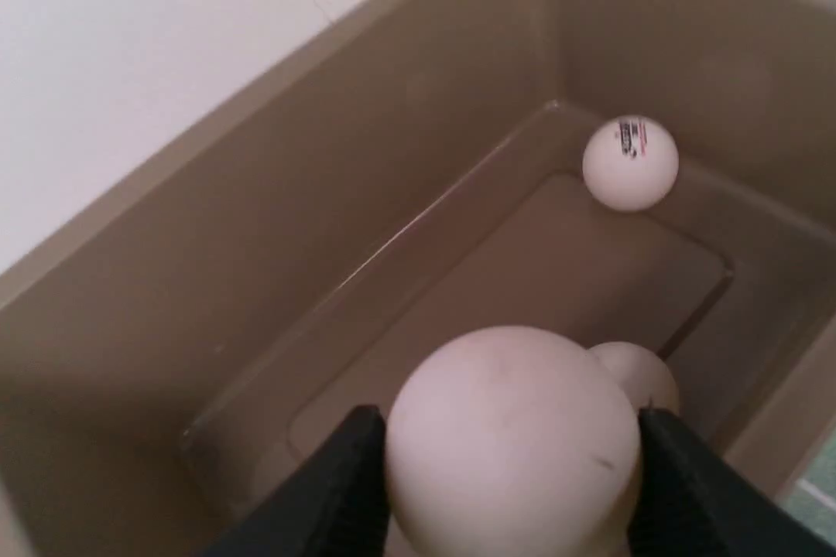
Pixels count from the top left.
What's the minimum gripper opening that fits around the plain ball at 632,153? Roughly is fine.

About 43 mm.

